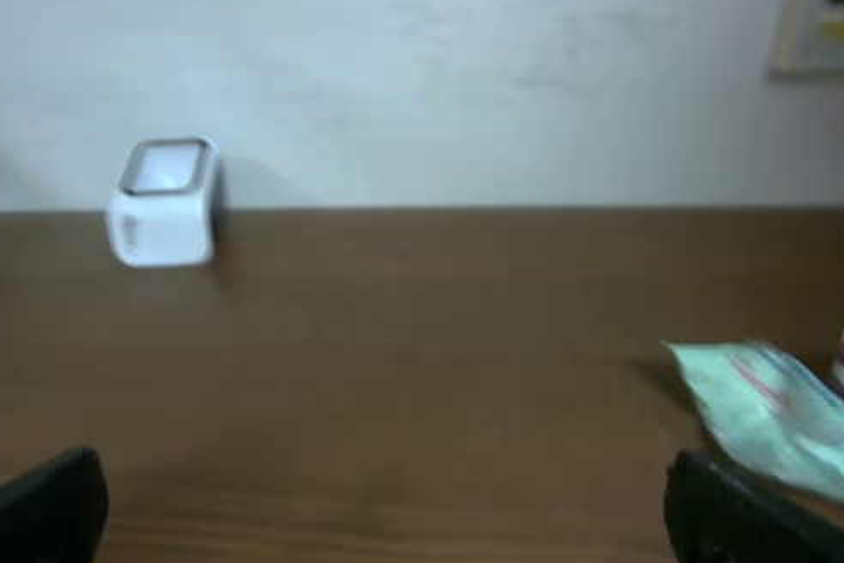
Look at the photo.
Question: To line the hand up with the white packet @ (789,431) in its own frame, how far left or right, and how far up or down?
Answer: 0.203 meters to the right, then 0.114 meters down.

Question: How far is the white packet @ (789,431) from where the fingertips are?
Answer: 0.275 meters.

